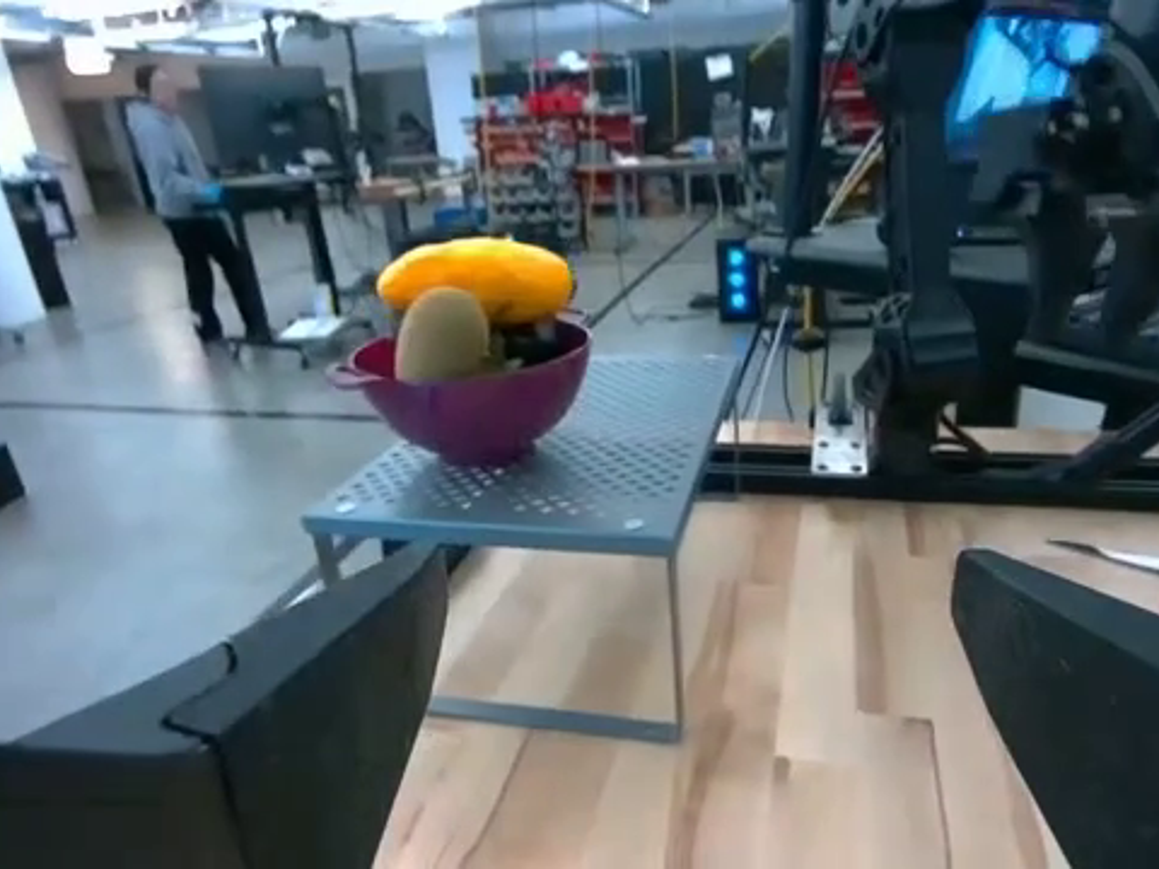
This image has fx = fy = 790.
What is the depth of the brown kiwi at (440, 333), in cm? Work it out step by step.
Physical span ≈ 5.4 cm
Opposite edges: (396, 338), (487, 329)
Span in the image = √((487 − 396)² + (338 − 329)²) = 91 px
Distance from the camera = focal length × physical span ÷ span in the image = 790 × 5.4 ÷ 91 = 46.9 cm
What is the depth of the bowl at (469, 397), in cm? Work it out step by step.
Physical span ≈ 11.8 cm
Opposite edges: (373, 407), (579, 389)
Span in the image = √((579 − 373)² + (407 − 389)²) = 207 px
Distance from the camera = focal length × physical span ÷ span in the image = 790 × 11.8 ÷ 207 = 45.0 cm
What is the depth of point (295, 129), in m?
3.91
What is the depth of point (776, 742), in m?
0.45
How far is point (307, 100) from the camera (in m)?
3.90
